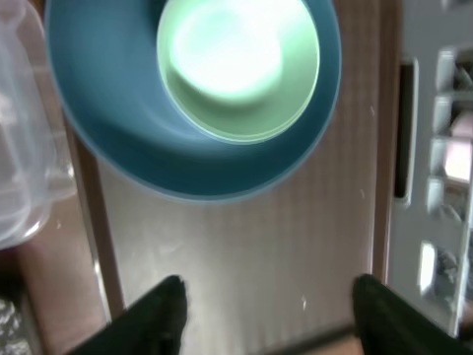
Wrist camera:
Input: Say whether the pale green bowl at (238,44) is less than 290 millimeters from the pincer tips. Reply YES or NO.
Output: YES
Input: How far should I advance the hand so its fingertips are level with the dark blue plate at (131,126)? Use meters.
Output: Estimated 0.167 meters.
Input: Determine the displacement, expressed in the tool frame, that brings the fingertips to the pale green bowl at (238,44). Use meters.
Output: It's 0.023 meters to the left, 0.054 meters up and 0.217 meters forward.
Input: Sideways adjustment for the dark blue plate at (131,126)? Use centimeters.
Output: 10.3 centimeters to the left, roughly.
